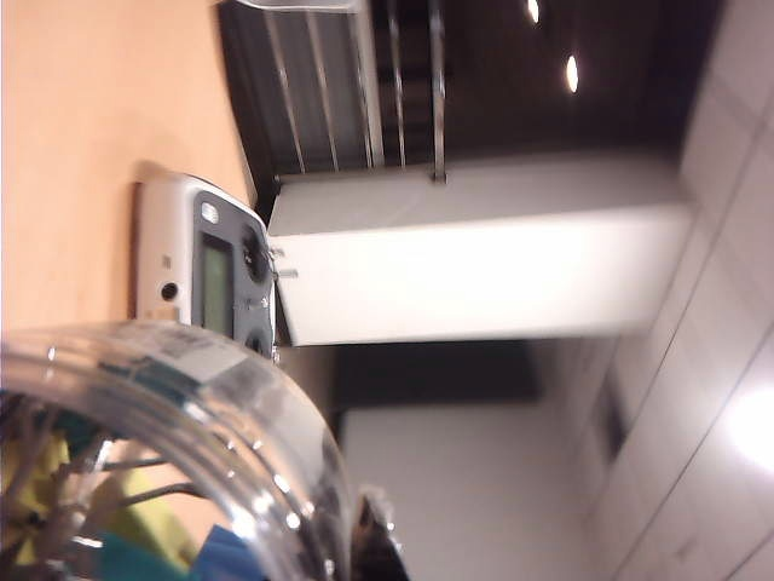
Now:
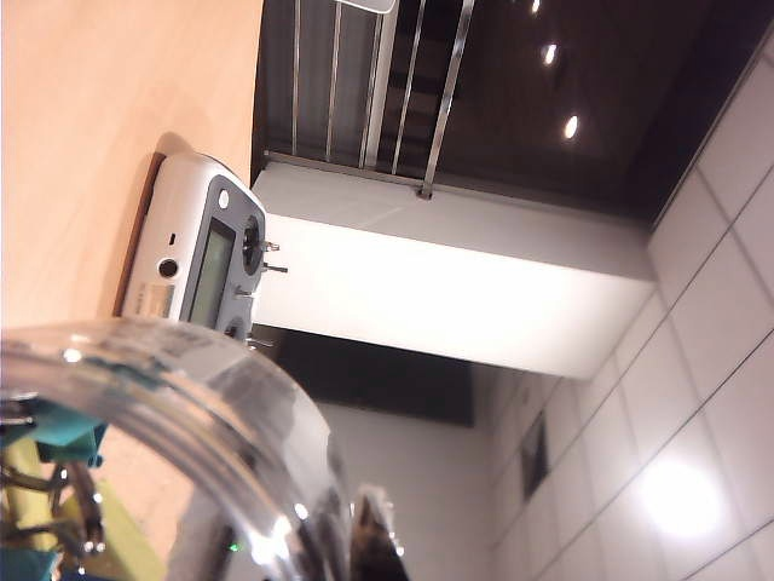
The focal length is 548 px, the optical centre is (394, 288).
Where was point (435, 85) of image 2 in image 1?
[425, 70]
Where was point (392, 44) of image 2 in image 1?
[372, 42]
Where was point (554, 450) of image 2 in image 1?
[629, 410]
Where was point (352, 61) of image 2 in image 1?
[338, 68]
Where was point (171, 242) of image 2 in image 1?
[167, 266]
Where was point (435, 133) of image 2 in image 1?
[435, 115]
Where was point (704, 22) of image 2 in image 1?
out of view
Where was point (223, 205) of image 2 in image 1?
[212, 219]
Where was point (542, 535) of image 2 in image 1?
[634, 495]
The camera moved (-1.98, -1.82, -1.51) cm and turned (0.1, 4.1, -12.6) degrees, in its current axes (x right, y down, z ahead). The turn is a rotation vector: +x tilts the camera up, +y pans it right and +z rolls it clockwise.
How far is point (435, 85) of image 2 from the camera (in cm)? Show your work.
In image 1: (425, 70)
Lens distortion: small
Without the rotation = (425, 70) rotated by (-0.1, -4.1, 12.6) degrees = (433, 80)
Parallax in y = 80 − 85 = -5 px, too small to triangulate
Estimated depth ≈ 313.6 cm
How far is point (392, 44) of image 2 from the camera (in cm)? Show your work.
In image 1: (372, 42)
Lens distortion: small
Without the rotation = (372, 42) rotated by (-0.1, -4.1, 12.6) degrees = (387, 40)
Parallax in x = 387 − 392 = -5 px, too small to triangulate
Estimated depth ≈ 301.2 cm
